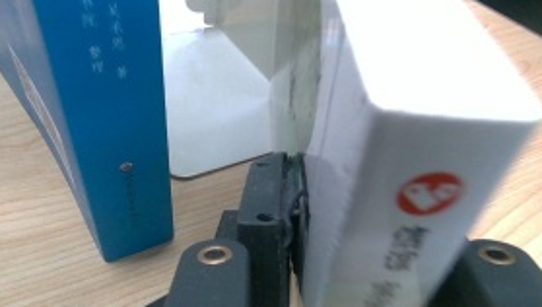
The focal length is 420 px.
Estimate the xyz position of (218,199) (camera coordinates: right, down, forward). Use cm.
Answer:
(-2.4, 2.1, 19.2)

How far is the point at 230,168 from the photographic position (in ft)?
0.681

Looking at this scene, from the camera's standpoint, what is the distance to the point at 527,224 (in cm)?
20.5

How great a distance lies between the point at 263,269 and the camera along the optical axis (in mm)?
77

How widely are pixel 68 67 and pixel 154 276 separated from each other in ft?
0.286

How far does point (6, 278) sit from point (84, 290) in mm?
28

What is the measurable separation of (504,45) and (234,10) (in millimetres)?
237

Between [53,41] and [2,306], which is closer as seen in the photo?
[53,41]

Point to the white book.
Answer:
(416, 127)

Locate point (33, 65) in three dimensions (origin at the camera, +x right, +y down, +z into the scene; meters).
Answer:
(-0.072, -0.027, 0.131)

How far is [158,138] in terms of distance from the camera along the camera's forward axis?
0.135 m

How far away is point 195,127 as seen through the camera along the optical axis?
223 mm

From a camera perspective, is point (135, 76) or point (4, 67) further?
point (4, 67)

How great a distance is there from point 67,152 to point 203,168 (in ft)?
0.234

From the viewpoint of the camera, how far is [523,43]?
36.4cm

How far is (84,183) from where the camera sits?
132mm

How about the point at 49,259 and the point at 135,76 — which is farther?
the point at 49,259

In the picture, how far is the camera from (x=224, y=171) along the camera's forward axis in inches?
8.07
